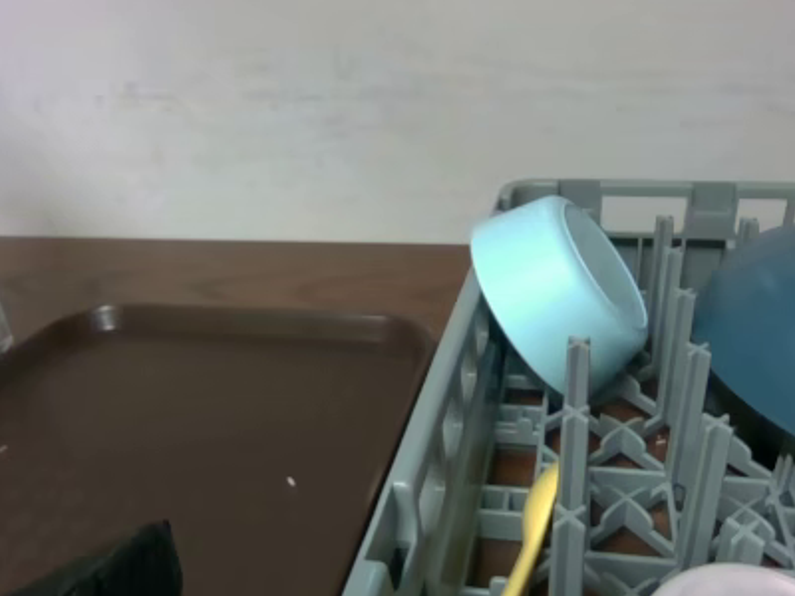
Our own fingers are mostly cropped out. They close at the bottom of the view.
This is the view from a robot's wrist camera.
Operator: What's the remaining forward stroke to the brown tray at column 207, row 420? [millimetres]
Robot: 266 mm
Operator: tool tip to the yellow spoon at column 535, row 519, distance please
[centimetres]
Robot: 19.1 cm
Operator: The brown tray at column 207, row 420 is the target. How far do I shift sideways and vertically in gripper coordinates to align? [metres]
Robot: 0.171 m left, 0.139 m down
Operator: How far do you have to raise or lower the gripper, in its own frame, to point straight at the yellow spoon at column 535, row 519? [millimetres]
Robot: 116 mm down
